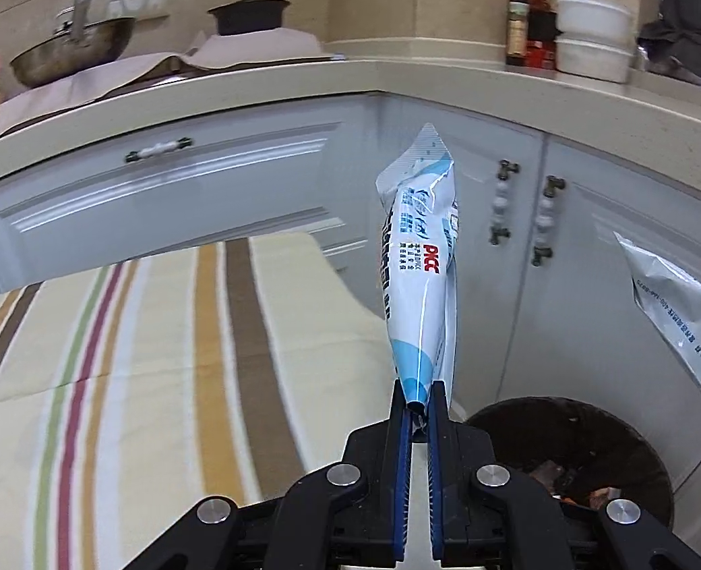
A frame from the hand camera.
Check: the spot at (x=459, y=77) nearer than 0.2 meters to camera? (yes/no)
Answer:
No
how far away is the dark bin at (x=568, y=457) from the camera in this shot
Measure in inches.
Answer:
17.8 inches
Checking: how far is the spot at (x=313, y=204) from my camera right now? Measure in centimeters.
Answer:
79.0 centimeters
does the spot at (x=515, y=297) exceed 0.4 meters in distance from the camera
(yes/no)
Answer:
Yes
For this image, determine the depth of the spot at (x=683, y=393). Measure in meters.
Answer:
0.330 meters
